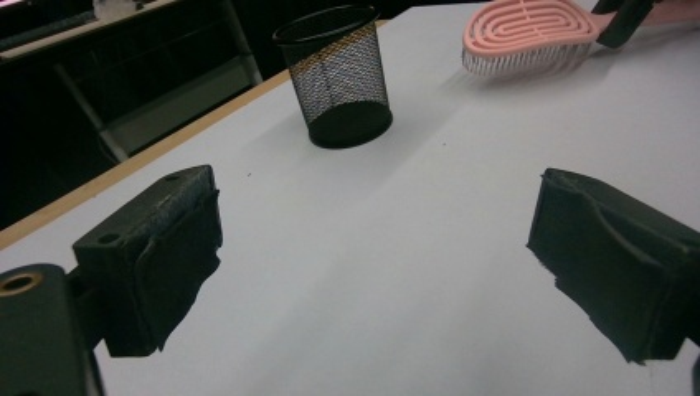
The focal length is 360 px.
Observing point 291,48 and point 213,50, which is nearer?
point 291,48

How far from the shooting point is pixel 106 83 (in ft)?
4.96

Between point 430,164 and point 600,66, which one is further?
point 600,66

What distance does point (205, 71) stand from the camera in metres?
1.79

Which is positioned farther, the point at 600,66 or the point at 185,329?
the point at 600,66

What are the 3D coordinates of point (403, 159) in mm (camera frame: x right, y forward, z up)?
(43, 291, 32)

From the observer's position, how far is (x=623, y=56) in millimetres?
343

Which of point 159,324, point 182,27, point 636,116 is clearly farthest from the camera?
point 182,27

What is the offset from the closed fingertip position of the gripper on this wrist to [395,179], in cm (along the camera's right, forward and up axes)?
(2.5, 16.1, 1.7)

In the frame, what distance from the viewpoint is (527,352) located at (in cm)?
15.4

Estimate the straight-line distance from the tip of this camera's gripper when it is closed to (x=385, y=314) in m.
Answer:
0.09

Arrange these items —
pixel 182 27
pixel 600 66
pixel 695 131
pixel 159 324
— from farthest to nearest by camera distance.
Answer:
pixel 182 27 > pixel 600 66 > pixel 695 131 > pixel 159 324

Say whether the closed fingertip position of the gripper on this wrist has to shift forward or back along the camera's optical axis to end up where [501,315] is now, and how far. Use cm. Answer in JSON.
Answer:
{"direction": "forward", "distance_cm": 5.8}

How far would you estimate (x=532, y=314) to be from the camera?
0.17m

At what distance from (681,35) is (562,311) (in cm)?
36.4

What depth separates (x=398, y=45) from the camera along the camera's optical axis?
20.60 inches

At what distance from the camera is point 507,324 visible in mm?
166

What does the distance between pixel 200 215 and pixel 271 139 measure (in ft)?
0.96

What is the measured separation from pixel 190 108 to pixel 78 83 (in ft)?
1.52

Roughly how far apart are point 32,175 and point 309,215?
161.3 cm

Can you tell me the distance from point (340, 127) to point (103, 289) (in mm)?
260

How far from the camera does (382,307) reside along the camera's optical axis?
18.8cm

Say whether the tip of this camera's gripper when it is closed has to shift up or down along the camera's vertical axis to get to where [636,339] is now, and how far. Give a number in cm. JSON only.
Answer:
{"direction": "down", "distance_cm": 2.4}

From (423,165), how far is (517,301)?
0.428 feet

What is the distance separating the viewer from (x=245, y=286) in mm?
221

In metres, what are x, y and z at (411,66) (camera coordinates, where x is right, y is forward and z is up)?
(0.077, 0.443, 0.163)

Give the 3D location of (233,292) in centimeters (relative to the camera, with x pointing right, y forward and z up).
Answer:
(-7.1, 21.9, -5.8)
